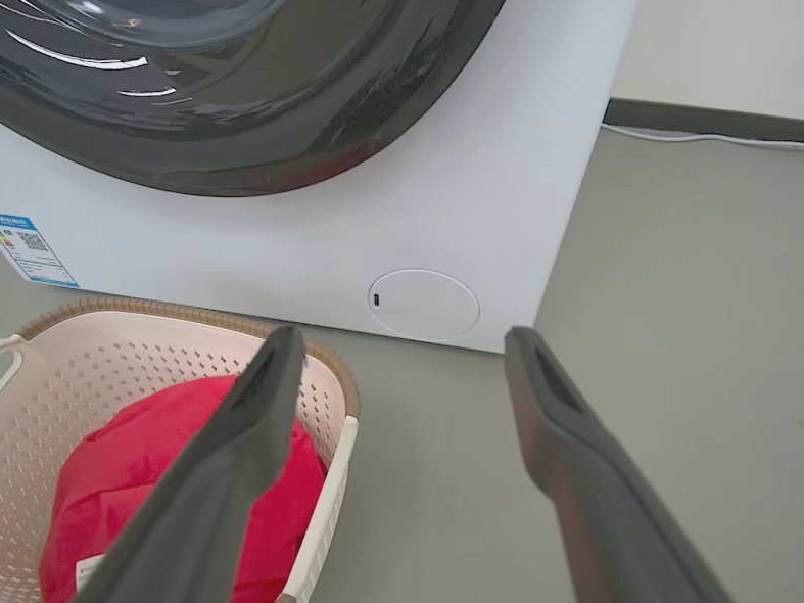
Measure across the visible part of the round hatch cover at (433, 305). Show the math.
True size ≈ 12.0 cm
Edge pixels: (369, 305), (479, 305)
Size in the image = 479 - 369 = 110 px
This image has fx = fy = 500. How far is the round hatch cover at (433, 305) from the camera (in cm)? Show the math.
Depth = focal length × true size / size in the image = 500 × 12.0 / 110 = 54.5 cm
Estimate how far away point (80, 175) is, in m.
0.470
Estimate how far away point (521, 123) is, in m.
0.363
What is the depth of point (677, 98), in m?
0.961
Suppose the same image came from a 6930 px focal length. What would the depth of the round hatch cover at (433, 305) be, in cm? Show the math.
Depth = focal length × true size / size in the image = 6930 × 12.0 / 110 = 756.0 cm
